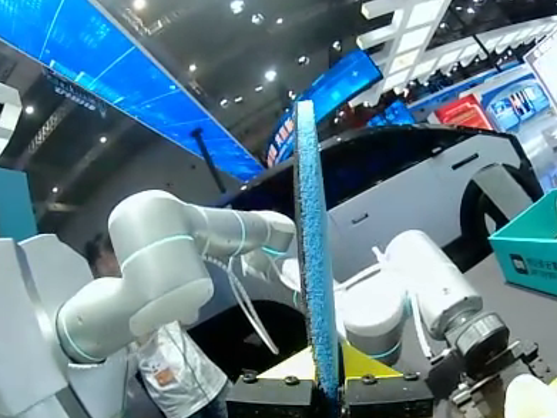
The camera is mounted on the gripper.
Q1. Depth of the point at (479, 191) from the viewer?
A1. 7.8ft

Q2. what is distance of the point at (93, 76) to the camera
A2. 15.1ft

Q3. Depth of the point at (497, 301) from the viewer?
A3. 1.9ft

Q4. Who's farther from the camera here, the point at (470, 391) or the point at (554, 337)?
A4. the point at (554, 337)

